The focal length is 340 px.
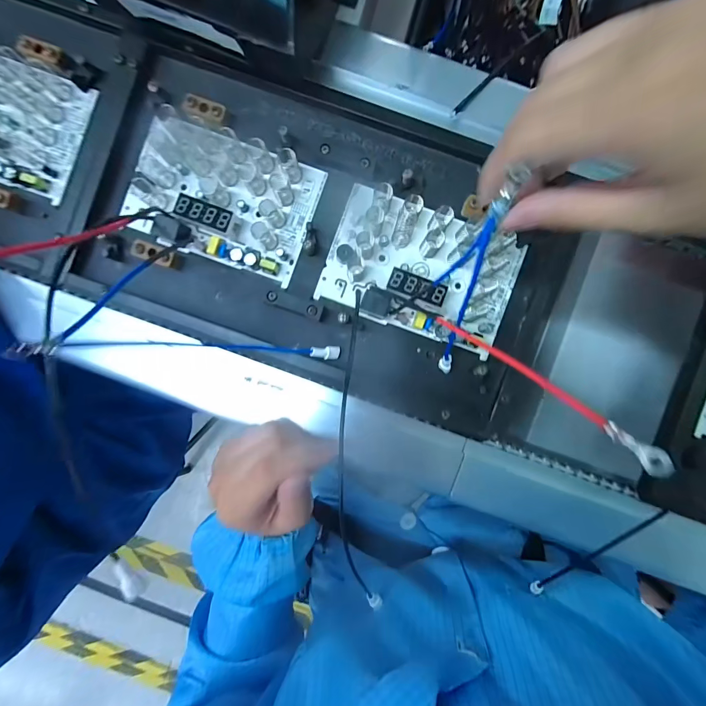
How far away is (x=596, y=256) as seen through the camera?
35.4 cm

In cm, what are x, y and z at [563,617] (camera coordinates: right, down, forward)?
(14.5, 18.2, 23.7)

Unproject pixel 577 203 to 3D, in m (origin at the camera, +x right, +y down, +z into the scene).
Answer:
(0.090, -0.060, 0.138)

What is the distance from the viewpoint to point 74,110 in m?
0.26

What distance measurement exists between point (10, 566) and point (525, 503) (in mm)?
510

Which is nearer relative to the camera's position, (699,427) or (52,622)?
(699,427)

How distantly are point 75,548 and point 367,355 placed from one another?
18.04 inches

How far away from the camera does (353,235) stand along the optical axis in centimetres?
25.5

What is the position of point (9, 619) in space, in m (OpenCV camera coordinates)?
(-0.381, 0.295, 0.381)

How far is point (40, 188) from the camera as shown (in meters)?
0.26

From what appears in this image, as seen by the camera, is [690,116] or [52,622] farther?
[52,622]

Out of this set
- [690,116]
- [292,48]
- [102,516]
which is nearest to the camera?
[690,116]

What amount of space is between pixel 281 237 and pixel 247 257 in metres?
0.03

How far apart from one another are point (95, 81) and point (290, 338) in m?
0.24

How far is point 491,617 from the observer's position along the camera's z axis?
0.22m

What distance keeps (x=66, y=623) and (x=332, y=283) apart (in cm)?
139.7

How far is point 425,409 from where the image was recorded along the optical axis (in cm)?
25.7

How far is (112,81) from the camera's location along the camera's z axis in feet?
0.83

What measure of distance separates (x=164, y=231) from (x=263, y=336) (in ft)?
0.34

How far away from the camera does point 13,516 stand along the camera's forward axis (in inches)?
9.96

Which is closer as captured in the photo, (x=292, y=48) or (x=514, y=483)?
(x=292, y=48)

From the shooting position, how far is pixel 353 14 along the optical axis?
9.87 inches

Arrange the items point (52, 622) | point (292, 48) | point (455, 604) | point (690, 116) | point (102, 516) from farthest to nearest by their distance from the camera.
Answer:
point (52, 622), point (102, 516), point (455, 604), point (292, 48), point (690, 116)
